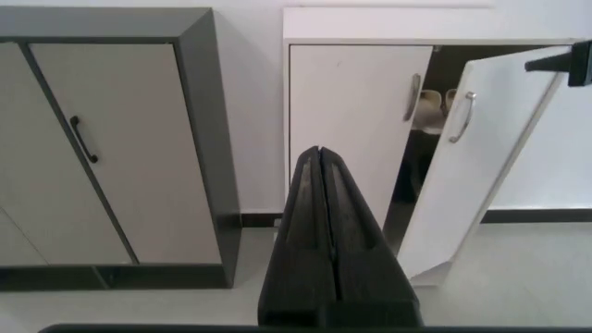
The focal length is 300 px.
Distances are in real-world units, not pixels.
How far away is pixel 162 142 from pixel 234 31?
1.066 ft

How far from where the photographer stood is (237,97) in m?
0.823

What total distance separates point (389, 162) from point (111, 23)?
0.592 metres

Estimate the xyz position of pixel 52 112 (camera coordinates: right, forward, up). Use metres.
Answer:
(-0.438, 0.556, 0.106)

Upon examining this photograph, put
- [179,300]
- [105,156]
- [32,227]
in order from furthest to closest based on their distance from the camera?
1. [179,300]
2. [32,227]
3. [105,156]

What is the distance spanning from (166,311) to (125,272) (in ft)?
0.585

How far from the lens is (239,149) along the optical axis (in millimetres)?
930

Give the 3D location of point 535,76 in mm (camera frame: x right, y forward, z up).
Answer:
(416, 524, 162)

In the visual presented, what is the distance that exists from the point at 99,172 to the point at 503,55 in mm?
798

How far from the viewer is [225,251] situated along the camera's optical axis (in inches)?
34.09

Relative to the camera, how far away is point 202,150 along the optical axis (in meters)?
0.609

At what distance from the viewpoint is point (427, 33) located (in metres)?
0.513

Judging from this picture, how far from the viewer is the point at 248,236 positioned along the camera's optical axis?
1.110 metres

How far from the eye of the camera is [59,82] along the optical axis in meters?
0.521

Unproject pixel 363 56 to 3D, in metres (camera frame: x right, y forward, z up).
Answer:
(0.113, 0.501, 0.186)

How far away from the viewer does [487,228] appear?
113.9 centimetres

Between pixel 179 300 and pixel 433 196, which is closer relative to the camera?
pixel 433 196

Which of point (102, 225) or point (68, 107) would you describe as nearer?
point (68, 107)

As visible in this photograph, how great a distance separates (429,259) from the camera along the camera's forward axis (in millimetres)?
827

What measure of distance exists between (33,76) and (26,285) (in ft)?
2.519

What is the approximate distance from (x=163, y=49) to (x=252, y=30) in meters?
0.300

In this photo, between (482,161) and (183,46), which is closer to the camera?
(183,46)

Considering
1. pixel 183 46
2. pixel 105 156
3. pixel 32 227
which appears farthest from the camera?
pixel 32 227
